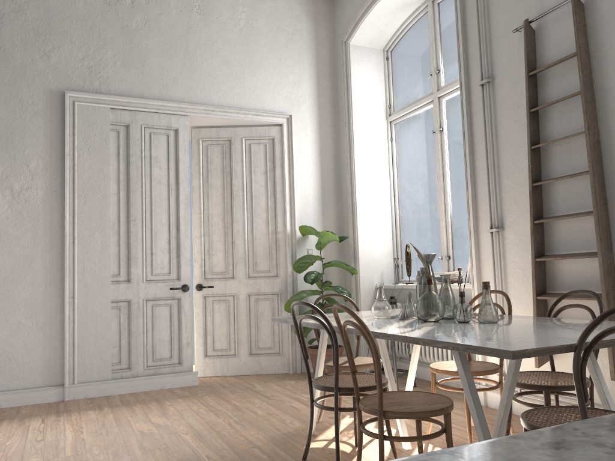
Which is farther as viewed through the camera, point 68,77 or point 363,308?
point 363,308

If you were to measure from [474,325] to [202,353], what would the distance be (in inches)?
153

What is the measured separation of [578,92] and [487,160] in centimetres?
90

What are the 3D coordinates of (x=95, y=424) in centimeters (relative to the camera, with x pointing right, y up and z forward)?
(-160, -143, 401)

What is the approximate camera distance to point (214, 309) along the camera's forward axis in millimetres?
5948

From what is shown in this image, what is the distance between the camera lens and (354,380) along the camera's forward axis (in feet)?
8.52

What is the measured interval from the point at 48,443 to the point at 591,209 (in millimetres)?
3854

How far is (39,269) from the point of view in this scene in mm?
4938

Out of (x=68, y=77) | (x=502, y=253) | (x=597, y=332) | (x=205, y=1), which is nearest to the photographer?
(x=597, y=332)

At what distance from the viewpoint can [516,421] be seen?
371 cm

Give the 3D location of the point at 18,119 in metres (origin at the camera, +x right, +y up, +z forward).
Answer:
(-2.70, 1.08, 4.98)

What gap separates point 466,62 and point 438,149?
1.19m

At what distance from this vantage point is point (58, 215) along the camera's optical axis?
504cm

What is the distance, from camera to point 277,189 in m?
6.05

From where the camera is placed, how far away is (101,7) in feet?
17.7

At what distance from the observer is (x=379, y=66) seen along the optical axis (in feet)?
20.7

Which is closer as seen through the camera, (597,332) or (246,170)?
(597,332)

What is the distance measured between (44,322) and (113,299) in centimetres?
63

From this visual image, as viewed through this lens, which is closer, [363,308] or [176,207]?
[176,207]

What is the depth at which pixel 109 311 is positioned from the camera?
5.16 metres

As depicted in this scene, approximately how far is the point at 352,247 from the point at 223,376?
79.6 inches

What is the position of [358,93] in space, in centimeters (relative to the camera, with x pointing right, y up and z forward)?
(59, 164, 615)

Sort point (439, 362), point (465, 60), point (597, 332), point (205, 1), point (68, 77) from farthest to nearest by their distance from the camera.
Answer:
point (205, 1) > point (68, 77) > point (465, 60) > point (439, 362) > point (597, 332)
